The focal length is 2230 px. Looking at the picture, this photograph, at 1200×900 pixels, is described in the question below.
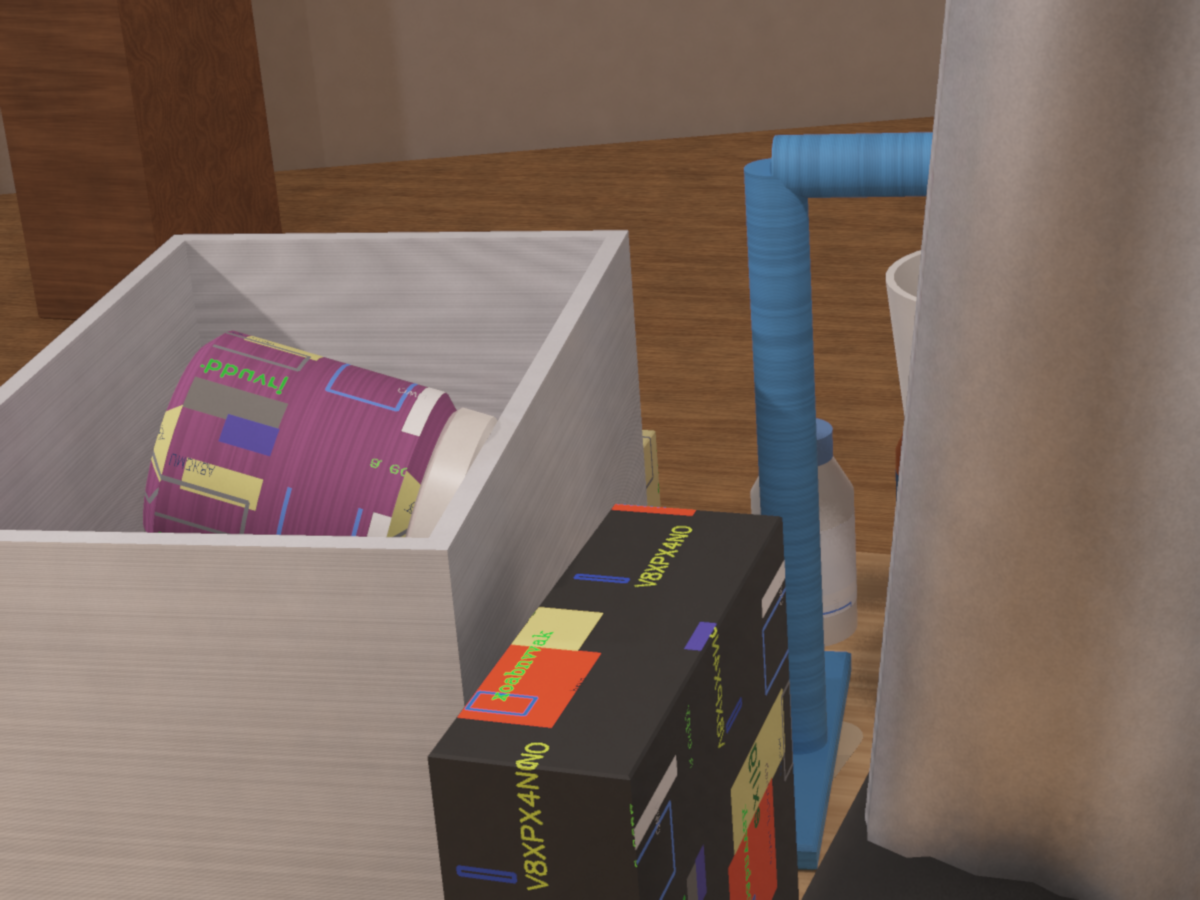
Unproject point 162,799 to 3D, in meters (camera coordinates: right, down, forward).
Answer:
(-0.140, 0.112, 0.712)

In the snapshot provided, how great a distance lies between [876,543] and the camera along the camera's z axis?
2568 millimetres

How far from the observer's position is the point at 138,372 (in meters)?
0.910

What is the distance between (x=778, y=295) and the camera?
85.1 cm

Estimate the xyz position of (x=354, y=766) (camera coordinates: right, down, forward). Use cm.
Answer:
(-7.6, 9.8, 69.3)

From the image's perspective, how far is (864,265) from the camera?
3466 mm

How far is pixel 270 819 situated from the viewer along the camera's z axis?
2.321ft

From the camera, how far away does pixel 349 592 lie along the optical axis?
668 millimetres

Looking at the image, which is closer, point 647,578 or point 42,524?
point 647,578

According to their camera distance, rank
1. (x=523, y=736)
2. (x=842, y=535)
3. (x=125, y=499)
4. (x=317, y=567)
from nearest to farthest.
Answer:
(x=523, y=736) < (x=317, y=567) < (x=125, y=499) < (x=842, y=535)

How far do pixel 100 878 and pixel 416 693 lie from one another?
137mm

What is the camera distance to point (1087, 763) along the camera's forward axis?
1.481 ft

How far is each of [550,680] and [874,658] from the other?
1.405ft

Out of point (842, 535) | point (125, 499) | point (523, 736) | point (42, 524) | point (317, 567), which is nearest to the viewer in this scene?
point (523, 736)

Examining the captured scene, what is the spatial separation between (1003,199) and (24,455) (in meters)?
0.490

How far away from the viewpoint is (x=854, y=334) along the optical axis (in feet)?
10.475

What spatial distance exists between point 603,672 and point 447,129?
11.930ft

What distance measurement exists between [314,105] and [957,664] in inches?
150.16

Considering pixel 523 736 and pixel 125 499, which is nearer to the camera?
pixel 523 736

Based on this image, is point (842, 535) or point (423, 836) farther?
point (842, 535)

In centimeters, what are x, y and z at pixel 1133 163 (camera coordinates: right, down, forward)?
(9.5, -5.1, 39.8)

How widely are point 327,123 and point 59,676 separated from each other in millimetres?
3555

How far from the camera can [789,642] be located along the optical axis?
91.1cm
